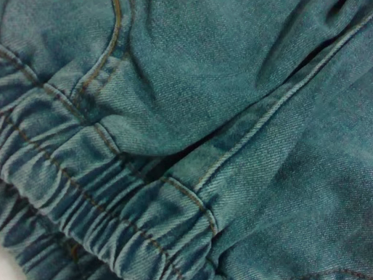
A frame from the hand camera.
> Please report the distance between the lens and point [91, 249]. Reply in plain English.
Point [91, 249] appears at a camera distance of 18.2 centimetres.
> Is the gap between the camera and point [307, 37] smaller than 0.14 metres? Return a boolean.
false
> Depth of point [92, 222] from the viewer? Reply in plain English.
Point [92, 222] is at a depth of 18.5 centimetres.
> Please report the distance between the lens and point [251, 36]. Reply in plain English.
The distance between the lens and point [251, 36] is 24.9 centimetres.
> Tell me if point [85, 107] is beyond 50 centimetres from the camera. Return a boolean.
false
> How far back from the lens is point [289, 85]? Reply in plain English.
The z-distance from the camera to point [289, 85] is 24.0 centimetres.
